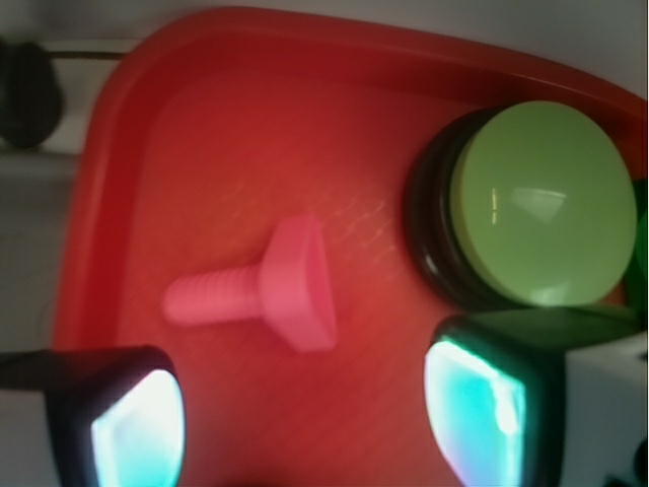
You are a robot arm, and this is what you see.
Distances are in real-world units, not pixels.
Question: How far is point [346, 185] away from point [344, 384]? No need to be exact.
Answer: 8 cm

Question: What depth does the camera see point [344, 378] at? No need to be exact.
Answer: 13 cm

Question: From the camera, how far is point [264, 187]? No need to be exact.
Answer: 13 cm

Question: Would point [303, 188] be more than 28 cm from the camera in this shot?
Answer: nope

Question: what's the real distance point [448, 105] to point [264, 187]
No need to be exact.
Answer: 9 cm

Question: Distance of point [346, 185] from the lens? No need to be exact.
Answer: 14 cm

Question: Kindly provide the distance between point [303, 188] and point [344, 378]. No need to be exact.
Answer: 8 cm

